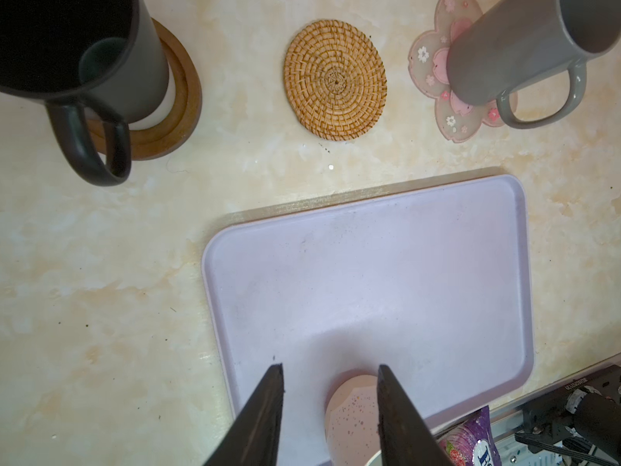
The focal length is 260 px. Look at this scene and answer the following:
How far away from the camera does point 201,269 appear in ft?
0.787

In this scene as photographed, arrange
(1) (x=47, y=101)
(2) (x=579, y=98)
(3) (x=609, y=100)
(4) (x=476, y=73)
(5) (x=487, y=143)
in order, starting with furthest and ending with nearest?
(3) (x=609, y=100), (5) (x=487, y=143), (4) (x=476, y=73), (2) (x=579, y=98), (1) (x=47, y=101)

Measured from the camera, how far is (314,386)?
286mm

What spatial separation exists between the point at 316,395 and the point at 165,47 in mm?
341

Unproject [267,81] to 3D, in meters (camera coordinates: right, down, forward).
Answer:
(-0.040, -0.135, 0.250)

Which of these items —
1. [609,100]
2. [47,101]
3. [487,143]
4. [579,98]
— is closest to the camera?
[47,101]

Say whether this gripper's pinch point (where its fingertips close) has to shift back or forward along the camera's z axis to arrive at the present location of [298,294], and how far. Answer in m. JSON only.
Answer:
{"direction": "forward", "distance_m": 0.178}

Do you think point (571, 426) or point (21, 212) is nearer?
point (21, 212)

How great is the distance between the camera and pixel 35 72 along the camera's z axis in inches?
6.71

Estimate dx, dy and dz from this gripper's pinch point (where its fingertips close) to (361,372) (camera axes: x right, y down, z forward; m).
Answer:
(0.053, 0.099, 0.202)

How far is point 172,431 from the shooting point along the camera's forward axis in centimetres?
26.4

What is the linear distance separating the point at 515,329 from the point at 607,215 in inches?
8.79

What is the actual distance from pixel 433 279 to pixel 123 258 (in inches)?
12.54

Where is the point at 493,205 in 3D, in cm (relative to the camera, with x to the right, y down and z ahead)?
(23.1, -3.2, 31.1)

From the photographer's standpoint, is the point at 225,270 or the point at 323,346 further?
the point at 323,346

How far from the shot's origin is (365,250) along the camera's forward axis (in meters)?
0.283

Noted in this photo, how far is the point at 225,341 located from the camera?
26.1 cm

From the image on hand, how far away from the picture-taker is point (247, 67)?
245mm

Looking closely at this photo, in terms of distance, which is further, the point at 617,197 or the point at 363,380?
the point at 617,197

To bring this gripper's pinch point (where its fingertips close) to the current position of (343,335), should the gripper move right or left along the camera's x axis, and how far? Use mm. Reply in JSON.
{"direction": "right", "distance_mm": 31}

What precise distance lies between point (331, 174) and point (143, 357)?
0.239 m

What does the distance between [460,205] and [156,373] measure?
36.1 centimetres

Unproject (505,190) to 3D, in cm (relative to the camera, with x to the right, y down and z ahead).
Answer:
(24.8, -5.0, 31.2)

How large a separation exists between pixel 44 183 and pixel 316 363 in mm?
283

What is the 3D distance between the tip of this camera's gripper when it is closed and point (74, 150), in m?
0.165

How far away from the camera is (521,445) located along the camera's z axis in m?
0.360

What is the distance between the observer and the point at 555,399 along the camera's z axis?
35.6 cm
